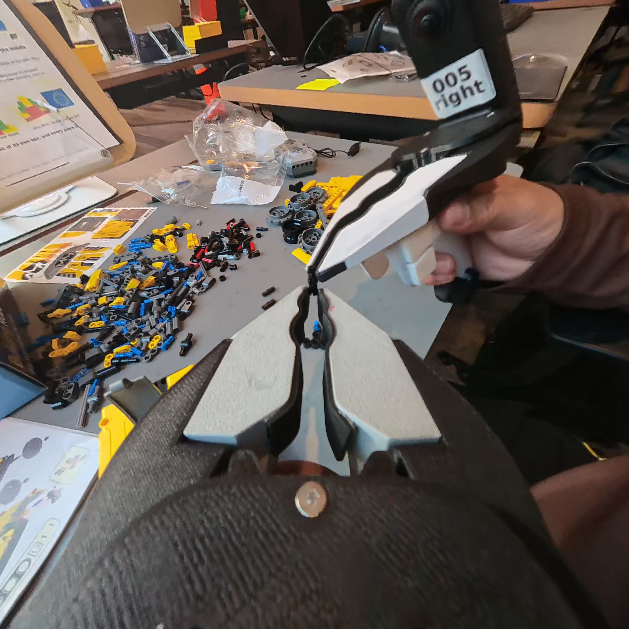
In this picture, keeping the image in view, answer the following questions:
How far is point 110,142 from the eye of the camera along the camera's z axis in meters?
0.44

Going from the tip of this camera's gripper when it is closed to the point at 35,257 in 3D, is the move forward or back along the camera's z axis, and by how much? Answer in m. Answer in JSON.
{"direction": "forward", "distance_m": 0.233}

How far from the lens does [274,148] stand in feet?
1.52

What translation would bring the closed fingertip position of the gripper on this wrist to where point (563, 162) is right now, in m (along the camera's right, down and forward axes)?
(0.675, -0.395, 0.562)

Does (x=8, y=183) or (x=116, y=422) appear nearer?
(x=116, y=422)

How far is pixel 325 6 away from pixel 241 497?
1319 mm

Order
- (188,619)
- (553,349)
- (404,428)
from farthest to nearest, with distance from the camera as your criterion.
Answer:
1. (553,349)
2. (404,428)
3. (188,619)

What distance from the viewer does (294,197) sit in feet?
1.29

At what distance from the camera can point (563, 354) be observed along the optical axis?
1.828 feet

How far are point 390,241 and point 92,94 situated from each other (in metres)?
0.60

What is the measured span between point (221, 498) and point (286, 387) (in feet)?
0.10

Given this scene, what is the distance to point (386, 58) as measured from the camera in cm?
56.8

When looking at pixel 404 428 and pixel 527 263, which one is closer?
pixel 404 428

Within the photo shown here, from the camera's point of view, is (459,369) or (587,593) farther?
(459,369)

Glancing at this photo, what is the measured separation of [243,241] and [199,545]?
1.162ft

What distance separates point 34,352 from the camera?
26.4 centimetres

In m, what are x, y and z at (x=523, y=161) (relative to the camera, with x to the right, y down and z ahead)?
(0.635, -0.466, 0.804)

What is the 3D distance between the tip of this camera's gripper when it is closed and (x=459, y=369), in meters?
0.89

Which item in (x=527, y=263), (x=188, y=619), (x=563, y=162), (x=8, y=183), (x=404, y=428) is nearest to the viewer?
(x=188, y=619)

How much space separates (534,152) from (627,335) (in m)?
0.85

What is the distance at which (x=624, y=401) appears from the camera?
0.56 m

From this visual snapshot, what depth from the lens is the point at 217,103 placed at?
1.400 ft

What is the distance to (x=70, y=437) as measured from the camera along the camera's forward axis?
0.688 ft

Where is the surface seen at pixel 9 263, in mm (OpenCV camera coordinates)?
(-443, -73, 383)

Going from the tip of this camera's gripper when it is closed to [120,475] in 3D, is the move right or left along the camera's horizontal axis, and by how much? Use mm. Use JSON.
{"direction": "left", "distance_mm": 41}

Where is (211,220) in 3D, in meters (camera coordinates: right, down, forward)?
(-0.160, -0.146, 0.411)

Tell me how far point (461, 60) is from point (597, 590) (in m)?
0.28
